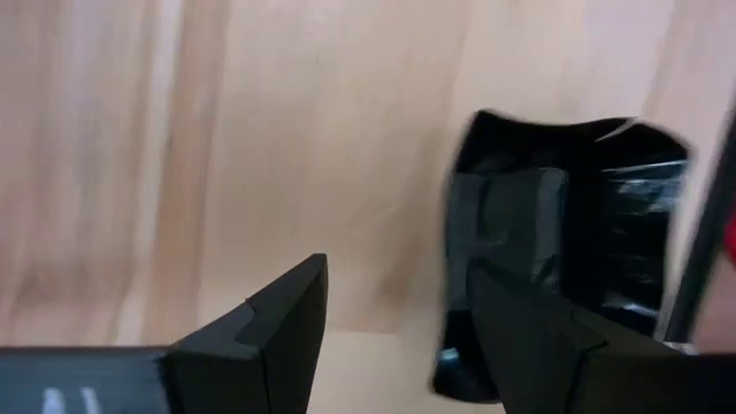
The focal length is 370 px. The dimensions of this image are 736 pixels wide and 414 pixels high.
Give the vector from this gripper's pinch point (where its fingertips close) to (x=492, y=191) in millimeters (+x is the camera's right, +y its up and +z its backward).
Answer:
(27, 25, -3)

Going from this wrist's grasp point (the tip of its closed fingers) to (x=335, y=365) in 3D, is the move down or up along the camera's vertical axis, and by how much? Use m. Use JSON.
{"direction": "down", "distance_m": 0.037}

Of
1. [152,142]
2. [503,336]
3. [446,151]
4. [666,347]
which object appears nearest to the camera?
[666,347]

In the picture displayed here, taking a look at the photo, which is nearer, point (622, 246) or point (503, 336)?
point (503, 336)

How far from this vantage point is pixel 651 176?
0.12m

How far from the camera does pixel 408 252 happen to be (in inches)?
5.34

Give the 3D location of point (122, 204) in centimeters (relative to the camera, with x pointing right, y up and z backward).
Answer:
(-7.2, 0.2, -10.7)

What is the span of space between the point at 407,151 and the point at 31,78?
0.352 feet

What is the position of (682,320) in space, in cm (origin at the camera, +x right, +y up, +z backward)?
(15.6, -5.5, -18.4)

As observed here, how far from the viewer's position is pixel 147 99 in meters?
0.10

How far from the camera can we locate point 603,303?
12.6cm

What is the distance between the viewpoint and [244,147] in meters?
0.11

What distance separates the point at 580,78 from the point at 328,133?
3.99 inches

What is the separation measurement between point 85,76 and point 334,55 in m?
0.07

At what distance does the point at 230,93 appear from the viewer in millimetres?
110

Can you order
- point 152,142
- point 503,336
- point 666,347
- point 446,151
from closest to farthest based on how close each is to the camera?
1. point 666,347
2. point 503,336
3. point 152,142
4. point 446,151

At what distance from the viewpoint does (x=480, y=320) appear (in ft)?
0.32

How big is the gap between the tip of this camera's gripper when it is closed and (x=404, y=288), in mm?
30

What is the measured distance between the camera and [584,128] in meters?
0.11

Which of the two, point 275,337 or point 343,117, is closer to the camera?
point 275,337

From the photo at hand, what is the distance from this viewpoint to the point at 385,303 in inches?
5.38

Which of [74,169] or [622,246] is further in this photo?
[622,246]

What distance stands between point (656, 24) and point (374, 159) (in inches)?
5.12

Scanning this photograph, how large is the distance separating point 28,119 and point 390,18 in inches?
4.18

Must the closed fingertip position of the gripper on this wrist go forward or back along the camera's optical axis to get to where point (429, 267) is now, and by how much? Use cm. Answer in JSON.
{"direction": "forward", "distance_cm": 3.0}

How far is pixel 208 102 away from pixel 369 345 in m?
0.10

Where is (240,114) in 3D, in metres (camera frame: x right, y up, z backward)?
(-0.039, 0.029, -0.112)
